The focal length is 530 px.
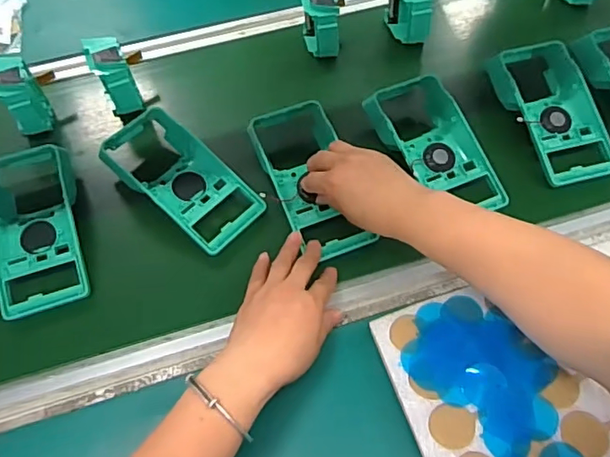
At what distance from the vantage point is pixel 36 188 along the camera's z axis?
1.989 ft

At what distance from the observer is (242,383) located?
376 millimetres

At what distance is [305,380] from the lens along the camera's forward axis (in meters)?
0.441

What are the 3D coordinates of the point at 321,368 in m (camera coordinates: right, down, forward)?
(0.015, 0.120, 0.450)

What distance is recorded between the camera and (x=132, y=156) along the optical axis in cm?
66.2

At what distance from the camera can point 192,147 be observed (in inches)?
22.79

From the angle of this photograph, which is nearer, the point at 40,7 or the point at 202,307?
the point at 202,307

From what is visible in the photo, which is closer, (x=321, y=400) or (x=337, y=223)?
(x=321, y=400)

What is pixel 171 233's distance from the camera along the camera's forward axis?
0.564 meters

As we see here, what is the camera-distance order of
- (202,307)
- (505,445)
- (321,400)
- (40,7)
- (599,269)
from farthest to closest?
(40,7), (202,307), (321,400), (505,445), (599,269)

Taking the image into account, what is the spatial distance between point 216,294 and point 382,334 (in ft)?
0.564

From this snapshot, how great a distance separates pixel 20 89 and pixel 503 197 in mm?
549

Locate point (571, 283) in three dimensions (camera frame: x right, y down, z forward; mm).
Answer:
(181, 38, 353)

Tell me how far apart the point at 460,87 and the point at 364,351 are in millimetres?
369

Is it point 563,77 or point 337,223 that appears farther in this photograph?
point 563,77

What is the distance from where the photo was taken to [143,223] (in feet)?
1.878

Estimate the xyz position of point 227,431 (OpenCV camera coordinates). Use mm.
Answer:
(-52, 138, 360)

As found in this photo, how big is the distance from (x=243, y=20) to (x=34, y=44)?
0.292 meters

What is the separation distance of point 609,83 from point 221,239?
1.556 ft

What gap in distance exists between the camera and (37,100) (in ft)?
2.083

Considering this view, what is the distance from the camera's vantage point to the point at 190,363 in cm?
47.0

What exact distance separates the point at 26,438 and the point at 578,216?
555 mm

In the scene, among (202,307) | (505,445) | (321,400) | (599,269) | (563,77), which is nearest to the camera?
(599,269)
